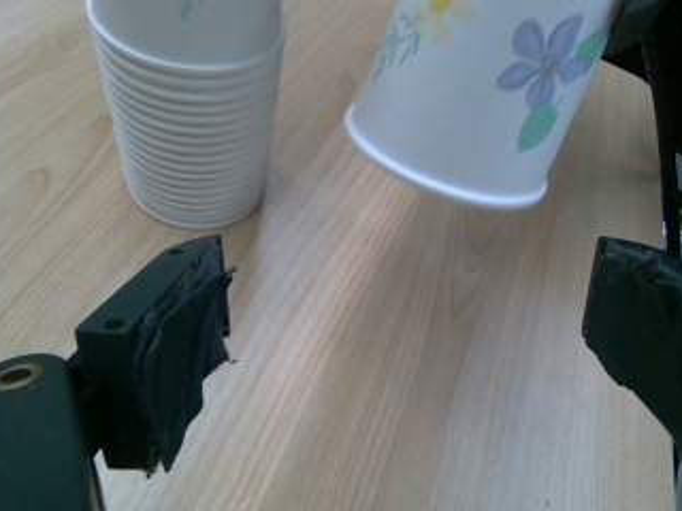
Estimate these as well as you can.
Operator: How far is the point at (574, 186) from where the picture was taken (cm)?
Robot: 32.1 centimetres.
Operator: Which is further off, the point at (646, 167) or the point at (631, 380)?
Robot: The point at (646, 167).
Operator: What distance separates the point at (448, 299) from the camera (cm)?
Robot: 24.5 centimetres.
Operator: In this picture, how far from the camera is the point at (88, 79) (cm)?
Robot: 27.9 centimetres.
